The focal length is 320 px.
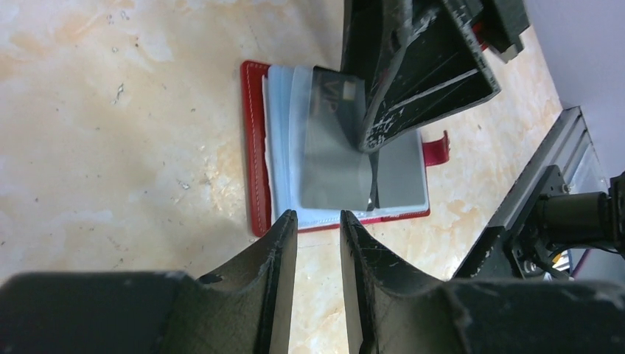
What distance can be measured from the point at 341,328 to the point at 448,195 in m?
0.16

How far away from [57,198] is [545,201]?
0.45m

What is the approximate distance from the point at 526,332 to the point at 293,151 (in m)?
0.17

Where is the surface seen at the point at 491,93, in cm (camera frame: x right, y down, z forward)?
(8.7, -4.2, 15.9)

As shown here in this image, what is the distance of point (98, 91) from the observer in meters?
0.14

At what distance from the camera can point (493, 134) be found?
0.36m

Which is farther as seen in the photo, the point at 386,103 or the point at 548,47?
the point at 548,47

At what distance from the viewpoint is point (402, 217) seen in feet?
0.81

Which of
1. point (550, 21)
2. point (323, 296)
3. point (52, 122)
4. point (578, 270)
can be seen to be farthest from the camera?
point (550, 21)

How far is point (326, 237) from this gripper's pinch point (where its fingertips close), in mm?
60

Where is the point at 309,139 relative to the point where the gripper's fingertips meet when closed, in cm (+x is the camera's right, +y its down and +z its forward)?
(-0.5, -4.2, 4.5)

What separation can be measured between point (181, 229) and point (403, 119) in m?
0.13

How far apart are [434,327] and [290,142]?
6.16 inches

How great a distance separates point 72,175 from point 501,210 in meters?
0.38

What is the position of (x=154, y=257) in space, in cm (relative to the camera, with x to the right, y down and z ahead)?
(-7.6, 3.7, 14.7)

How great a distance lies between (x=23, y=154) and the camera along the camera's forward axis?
0.13 meters

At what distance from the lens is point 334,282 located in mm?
205

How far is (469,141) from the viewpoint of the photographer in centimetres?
32.9

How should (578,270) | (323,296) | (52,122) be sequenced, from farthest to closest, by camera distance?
(578,270) > (323,296) > (52,122)

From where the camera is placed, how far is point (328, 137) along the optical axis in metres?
0.20

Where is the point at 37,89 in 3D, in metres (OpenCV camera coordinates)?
(-0.117, -0.037, 0.131)

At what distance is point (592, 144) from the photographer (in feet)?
1.90

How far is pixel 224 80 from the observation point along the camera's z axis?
0.18m

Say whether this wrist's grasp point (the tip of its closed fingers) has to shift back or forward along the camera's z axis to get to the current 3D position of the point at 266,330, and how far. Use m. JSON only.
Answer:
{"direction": "back", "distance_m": 0.083}

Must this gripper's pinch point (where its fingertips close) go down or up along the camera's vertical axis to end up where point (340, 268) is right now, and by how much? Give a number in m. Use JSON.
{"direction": "down", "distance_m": 0.040}

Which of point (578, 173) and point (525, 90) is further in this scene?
point (578, 173)

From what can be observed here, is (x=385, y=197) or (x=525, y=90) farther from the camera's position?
(x=525, y=90)
